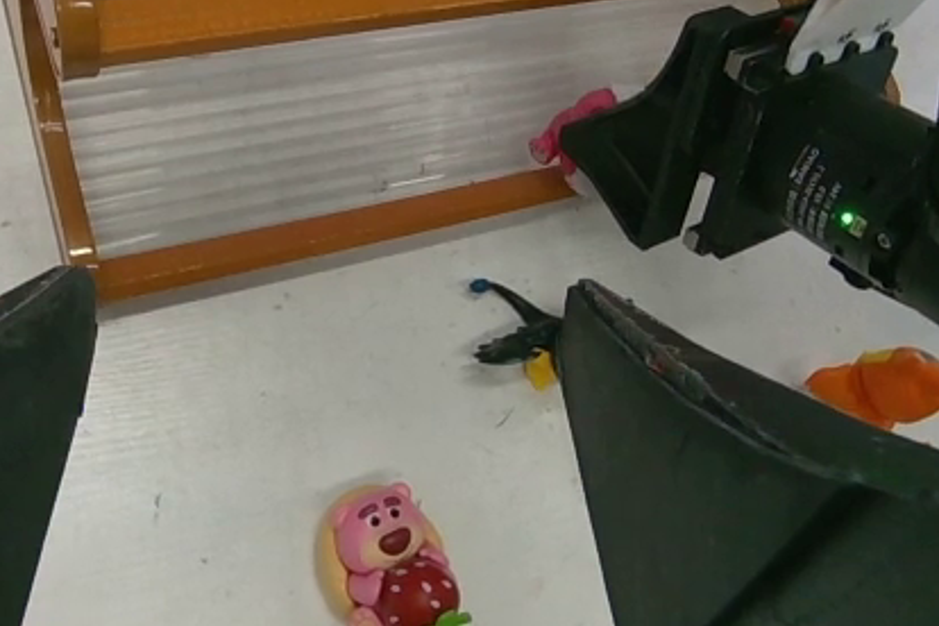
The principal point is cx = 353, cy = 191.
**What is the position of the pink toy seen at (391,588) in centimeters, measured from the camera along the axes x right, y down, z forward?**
1.5, 15.2, 34.0

